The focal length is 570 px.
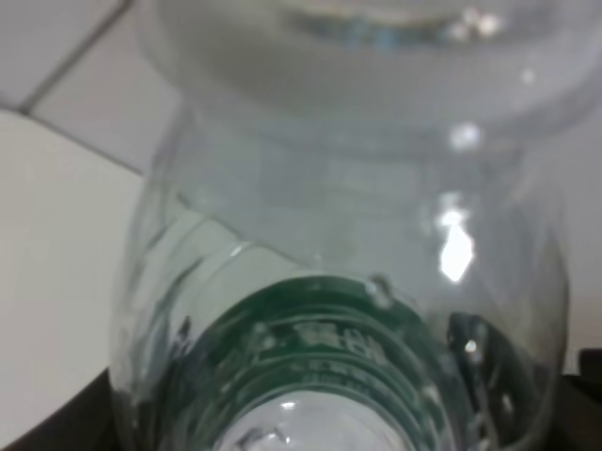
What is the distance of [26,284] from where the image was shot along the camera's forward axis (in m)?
0.32

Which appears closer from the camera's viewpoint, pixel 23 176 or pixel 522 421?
pixel 522 421

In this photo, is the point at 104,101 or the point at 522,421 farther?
the point at 104,101

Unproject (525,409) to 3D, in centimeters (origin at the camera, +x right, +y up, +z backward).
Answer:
(4.2, -3.5, -10.9)

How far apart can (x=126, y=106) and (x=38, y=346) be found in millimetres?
159

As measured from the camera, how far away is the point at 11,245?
319 mm

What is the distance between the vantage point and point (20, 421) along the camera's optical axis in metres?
0.08

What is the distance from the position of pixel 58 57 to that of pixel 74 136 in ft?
0.16

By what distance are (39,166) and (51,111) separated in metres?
0.04

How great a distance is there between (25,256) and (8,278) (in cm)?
1.5

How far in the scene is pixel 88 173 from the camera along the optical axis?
14.00 inches

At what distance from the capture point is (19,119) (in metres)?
0.34

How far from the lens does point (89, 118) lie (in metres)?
0.36

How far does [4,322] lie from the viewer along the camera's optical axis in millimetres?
308

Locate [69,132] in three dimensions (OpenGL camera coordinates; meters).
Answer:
(-0.144, 0.057, -0.357)

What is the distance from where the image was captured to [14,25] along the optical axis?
1.095 feet
